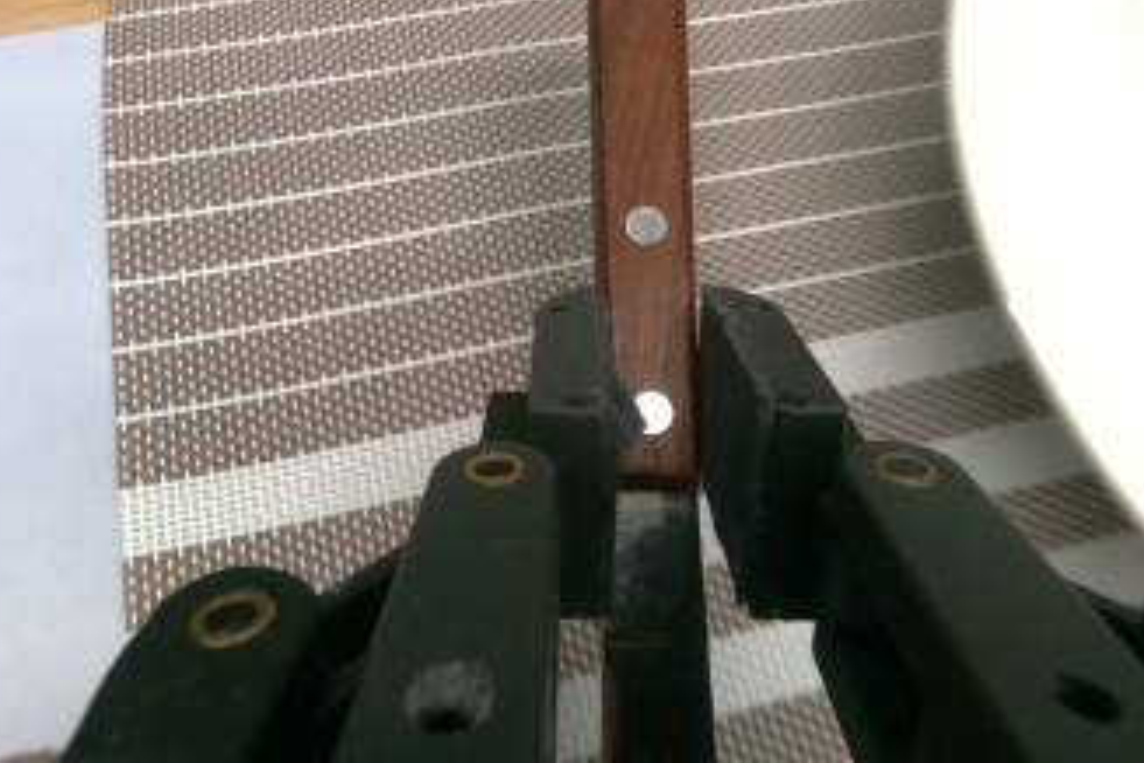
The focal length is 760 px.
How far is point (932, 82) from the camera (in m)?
0.163
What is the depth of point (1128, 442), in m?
0.103
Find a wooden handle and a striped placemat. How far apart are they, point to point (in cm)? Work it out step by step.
Wooden handle: at (638, 1), depth ≈ 11.1 cm
Striped placemat: at (348, 89), depth ≈ 15.7 cm
Difference in the image plane ≈ 5.6 cm
Depth difference = 15.7 - 11.1 = 4.6 cm
Distance = sqrt(difference in the image plane^2 + depth difference^2) = sqrt(5.6^2 + 4.6^2) = 7.2 cm
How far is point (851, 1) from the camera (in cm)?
17.1
